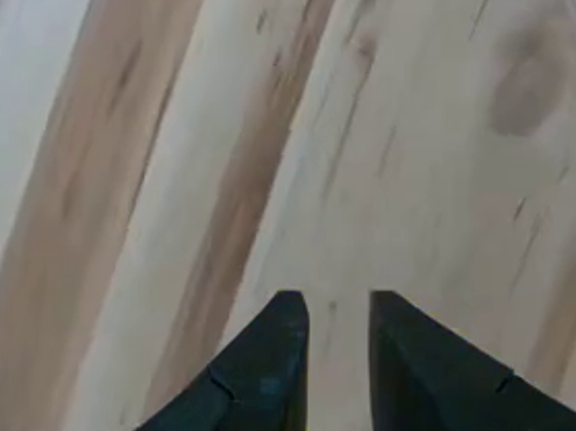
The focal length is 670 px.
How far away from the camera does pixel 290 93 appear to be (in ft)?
0.705

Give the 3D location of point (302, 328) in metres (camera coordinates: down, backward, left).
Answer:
(0.015, -0.089, -0.002)

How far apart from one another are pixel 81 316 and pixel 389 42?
0.136 m

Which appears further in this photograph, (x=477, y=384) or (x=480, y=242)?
(x=480, y=242)

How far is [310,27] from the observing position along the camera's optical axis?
215mm

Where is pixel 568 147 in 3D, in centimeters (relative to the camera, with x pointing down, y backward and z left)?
(-2.0, -19.1, -8.0)

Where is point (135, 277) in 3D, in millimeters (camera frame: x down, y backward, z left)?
(20, -222, 51)

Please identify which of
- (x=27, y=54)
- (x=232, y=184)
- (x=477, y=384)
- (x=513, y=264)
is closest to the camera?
(x=477, y=384)

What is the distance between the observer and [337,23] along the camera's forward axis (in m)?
0.213

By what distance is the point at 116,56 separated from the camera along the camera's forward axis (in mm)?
233

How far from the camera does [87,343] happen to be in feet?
0.736

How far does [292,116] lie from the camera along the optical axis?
0.701 feet

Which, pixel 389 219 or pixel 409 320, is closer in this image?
pixel 409 320

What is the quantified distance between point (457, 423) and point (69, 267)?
0.615ft

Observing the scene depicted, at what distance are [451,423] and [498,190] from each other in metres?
0.138

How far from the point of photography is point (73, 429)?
22.2 centimetres

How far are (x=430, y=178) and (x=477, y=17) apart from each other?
0.051 meters

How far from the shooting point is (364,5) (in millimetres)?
211

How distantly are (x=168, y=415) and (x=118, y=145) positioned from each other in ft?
0.577

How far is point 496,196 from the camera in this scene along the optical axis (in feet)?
0.639

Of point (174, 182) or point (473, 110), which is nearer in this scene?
point (473, 110)

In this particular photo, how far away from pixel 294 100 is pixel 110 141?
66mm

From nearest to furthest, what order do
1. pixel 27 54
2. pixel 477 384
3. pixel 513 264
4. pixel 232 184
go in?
pixel 477 384 → pixel 513 264 → pixel 232 184 → pixel 27 54
